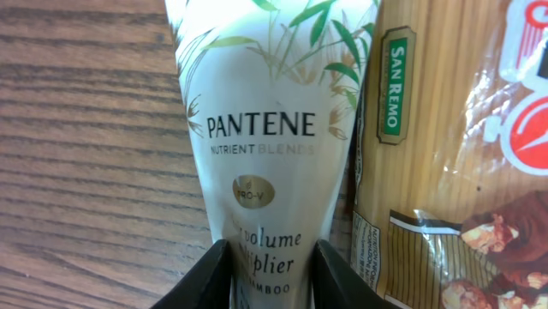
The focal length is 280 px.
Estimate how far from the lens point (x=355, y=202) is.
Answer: 3.9 inches
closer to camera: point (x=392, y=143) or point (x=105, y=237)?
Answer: Point (x=392, y=143)
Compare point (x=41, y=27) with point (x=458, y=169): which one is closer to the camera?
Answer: Point (x=458, y=169)
